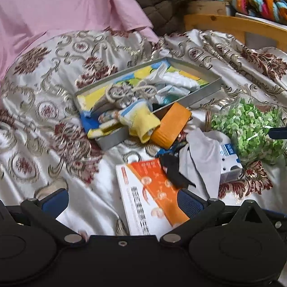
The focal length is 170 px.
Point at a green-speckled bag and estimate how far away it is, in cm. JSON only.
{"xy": [249, 126], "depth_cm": 22.5}
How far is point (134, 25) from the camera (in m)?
0.61
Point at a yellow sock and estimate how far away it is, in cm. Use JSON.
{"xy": [140, 124], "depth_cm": 27.2}
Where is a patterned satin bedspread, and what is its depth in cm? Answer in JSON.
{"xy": [35, 119], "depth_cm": 41.4}
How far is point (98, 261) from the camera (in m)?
0.05
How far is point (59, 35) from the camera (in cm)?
55.3
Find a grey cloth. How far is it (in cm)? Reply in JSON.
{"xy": [202, 151], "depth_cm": 23.7}
